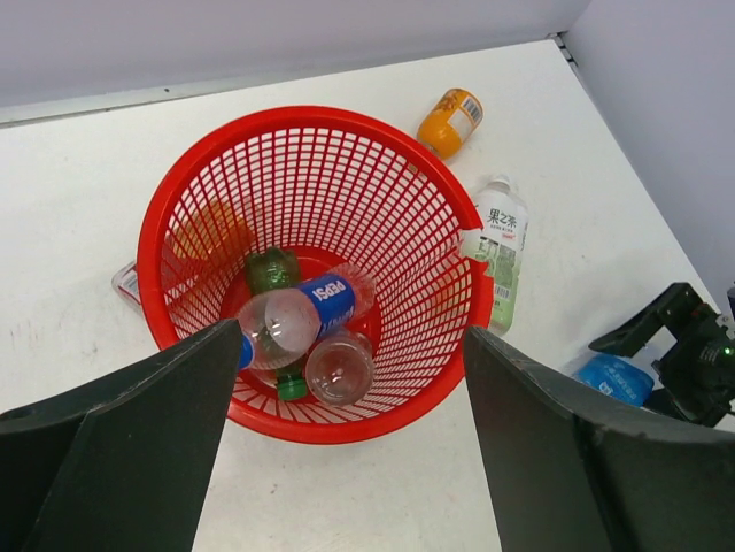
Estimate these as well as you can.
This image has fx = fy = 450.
Nudging the blue-capped Pepsi bottle at pixel <281, 321> sideways with fingers on its right side in the camera's view: toward the gripper or away from the gripper?
=> away from the gripper
If the blue-capped Pepsi bottle at pixel <281, 321> tows the pale green plastic bottle at pixel <498, 244> behind it, which way is the pair heading in the image, left or right?
=> left
